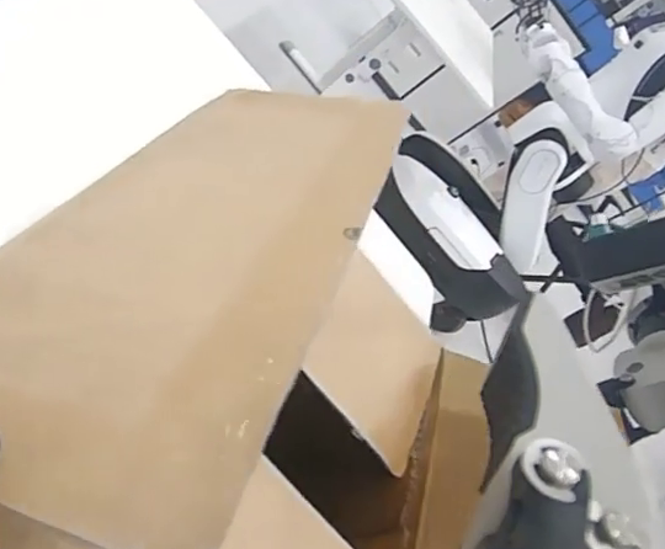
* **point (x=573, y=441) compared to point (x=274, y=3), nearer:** point (x=573, y=441)
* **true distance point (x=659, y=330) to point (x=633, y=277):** 58 millimeters
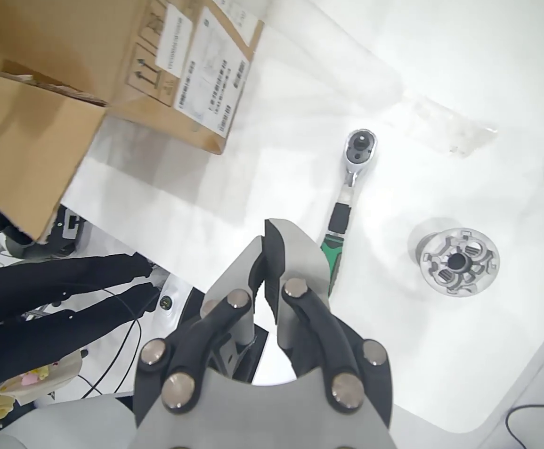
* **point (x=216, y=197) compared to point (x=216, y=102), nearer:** point (x=216, y=102)
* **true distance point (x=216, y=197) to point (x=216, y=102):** 130 millimeters
